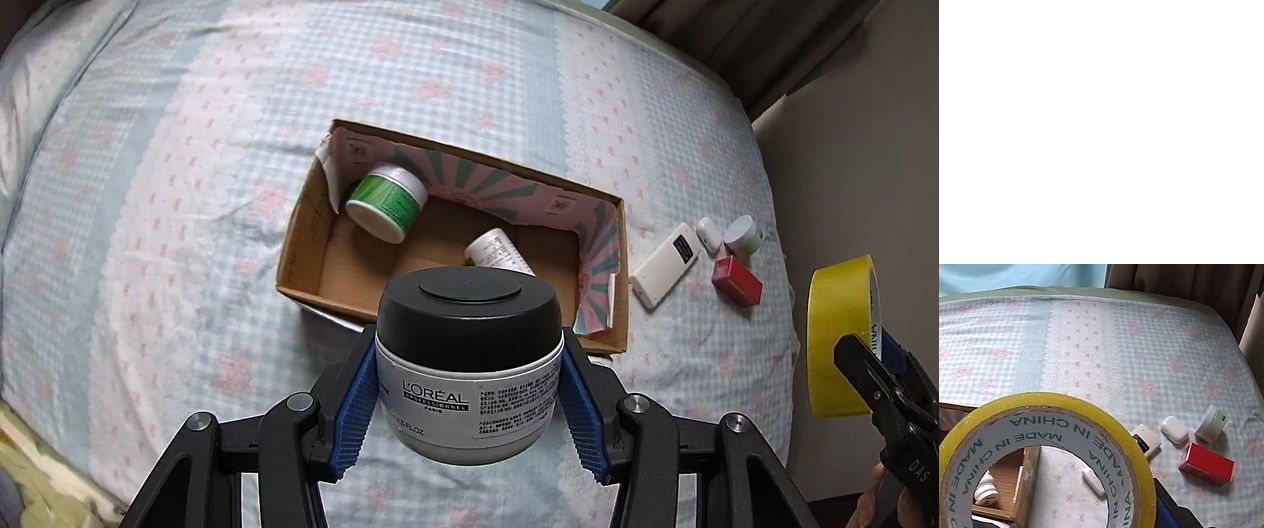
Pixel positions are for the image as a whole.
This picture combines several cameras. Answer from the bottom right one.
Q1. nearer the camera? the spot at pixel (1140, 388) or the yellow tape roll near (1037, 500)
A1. the yellow tape roll near (1037, 500)

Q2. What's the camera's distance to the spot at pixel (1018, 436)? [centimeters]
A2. 10.2 cm

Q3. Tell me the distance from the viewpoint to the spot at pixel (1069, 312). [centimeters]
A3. 69.2 cm

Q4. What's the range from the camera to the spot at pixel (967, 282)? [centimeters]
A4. 90.8 cm

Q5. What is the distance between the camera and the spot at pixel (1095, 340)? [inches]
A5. 24.9 in

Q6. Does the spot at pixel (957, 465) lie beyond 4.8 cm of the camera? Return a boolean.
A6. true

